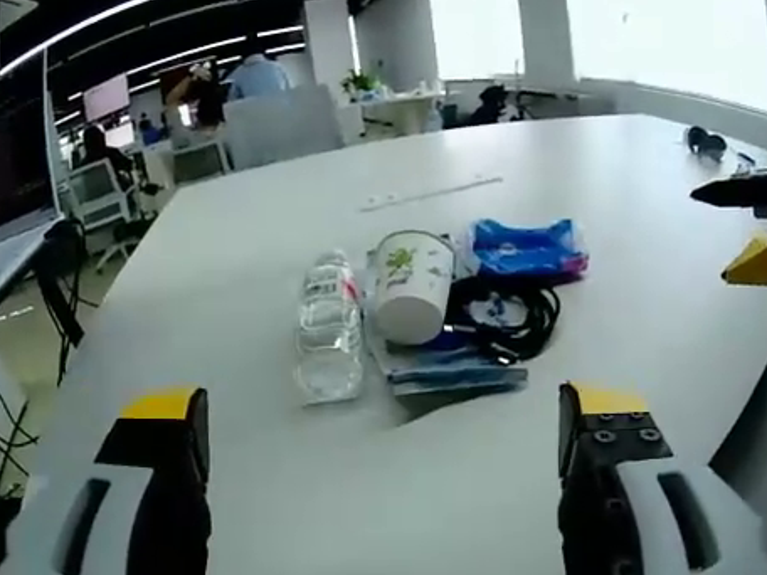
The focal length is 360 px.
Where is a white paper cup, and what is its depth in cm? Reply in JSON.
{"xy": [414, 259], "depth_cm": 28.4}
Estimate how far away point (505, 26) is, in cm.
294.3
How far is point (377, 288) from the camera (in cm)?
28.6
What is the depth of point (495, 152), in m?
0.874
